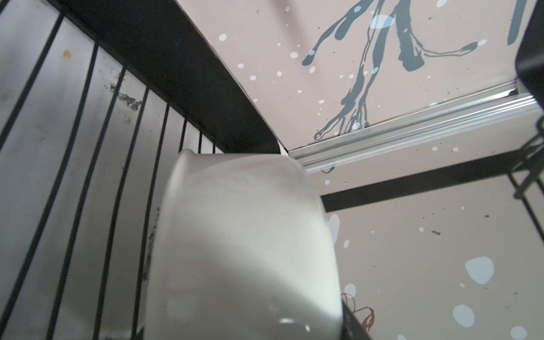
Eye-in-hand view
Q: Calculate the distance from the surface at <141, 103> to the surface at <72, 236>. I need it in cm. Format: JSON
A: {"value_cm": 9.3}
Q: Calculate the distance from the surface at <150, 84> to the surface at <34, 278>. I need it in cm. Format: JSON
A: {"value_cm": 11.2}
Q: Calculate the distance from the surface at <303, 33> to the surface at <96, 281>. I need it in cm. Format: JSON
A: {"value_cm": 34.0}
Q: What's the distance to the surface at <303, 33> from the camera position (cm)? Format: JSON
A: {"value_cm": 35.3}
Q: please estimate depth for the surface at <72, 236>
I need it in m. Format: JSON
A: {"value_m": 0.121}
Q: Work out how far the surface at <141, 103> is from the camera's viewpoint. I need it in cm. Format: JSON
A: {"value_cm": 17.9}
